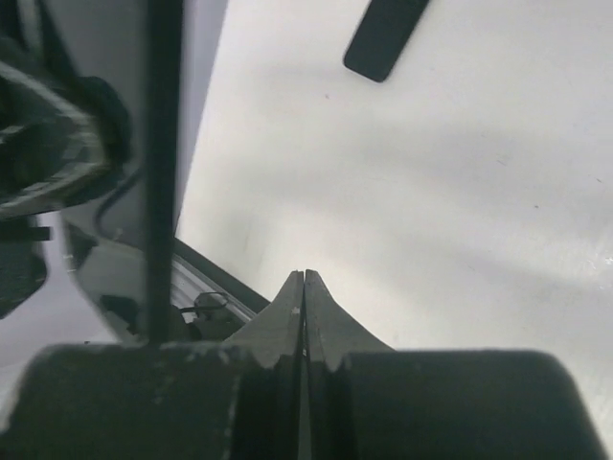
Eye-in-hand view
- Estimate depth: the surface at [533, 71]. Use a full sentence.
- From the lens, the surface at [533, 71] is about 0.299m away.
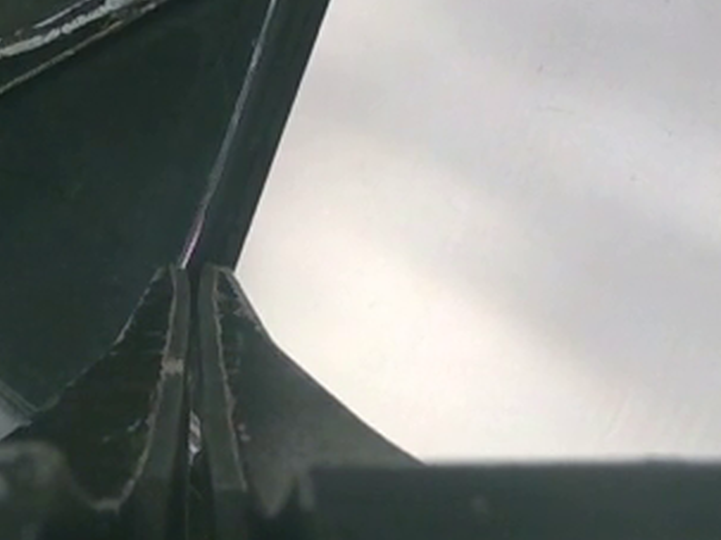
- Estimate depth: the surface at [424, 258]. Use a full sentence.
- From the lens, the surface at [424, 258] is about 0.397m away.
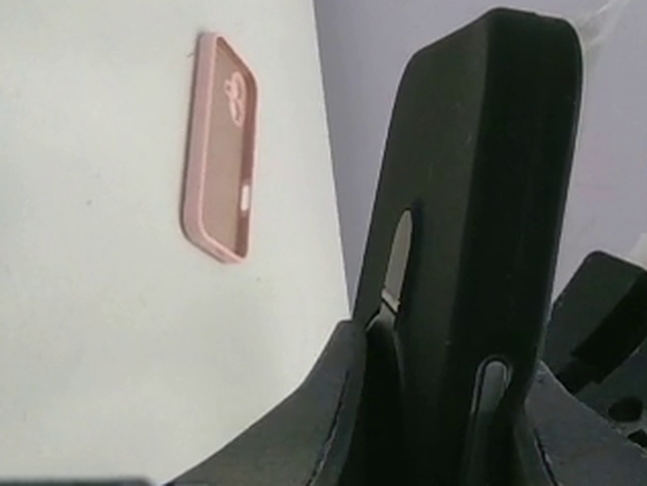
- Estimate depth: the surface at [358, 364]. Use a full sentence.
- From the lens, the surface at [358, 364] is about 0.119m away.
